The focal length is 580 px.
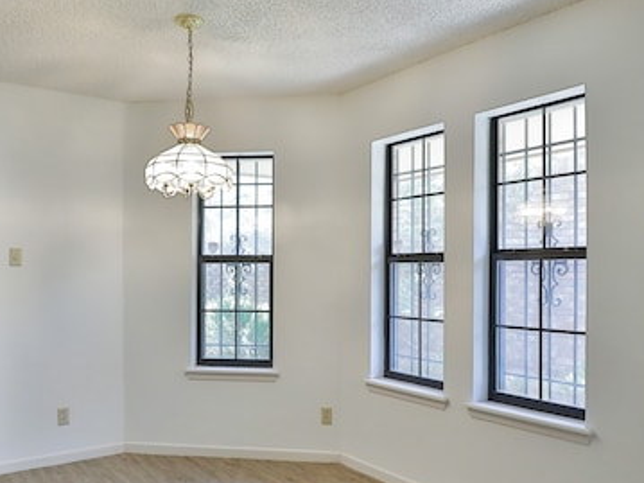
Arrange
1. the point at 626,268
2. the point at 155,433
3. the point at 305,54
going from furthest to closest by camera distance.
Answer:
the point at 155,433 > the point at 305,54 > the point at 626,268

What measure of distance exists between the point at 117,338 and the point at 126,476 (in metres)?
1.01

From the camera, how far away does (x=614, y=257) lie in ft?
8.83

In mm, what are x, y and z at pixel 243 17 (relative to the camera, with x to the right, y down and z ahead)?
(-406, -1124, 3005)

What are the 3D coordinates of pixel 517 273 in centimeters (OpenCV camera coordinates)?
(104, 18, 320)

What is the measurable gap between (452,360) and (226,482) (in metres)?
1.64

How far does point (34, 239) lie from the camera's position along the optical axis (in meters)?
3.97

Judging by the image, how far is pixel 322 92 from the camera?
4.21 meters

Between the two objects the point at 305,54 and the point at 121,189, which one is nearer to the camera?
the point at 305,54

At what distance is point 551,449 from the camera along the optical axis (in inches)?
112

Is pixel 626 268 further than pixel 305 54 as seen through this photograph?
No

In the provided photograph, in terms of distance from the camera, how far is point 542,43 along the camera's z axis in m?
3.05

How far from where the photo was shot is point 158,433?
4198mm

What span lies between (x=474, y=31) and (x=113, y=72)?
2201mm

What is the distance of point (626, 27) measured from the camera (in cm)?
273

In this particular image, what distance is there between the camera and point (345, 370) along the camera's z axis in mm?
4064

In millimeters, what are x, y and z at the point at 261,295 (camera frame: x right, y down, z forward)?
(-462, 407, 4306)

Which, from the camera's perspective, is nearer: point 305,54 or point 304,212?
point 305,54

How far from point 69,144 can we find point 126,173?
44cm

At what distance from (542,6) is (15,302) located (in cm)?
364

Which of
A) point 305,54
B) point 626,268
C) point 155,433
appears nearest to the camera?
point 626,268

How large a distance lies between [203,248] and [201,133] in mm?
1689

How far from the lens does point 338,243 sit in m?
4.11
